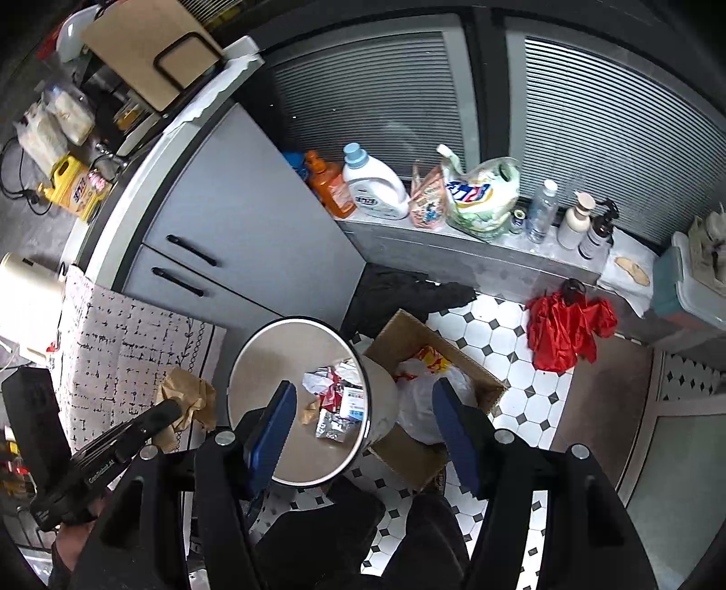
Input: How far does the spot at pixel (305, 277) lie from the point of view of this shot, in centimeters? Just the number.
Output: 76.9
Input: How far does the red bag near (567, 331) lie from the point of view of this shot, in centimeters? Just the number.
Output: 65.5
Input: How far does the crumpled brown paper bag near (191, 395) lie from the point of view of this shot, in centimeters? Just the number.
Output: 19.4
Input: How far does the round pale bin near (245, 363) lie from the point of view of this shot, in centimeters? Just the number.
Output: 40.9
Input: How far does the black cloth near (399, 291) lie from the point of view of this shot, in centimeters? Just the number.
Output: 102.0
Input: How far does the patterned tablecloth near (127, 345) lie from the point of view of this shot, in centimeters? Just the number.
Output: 33.4
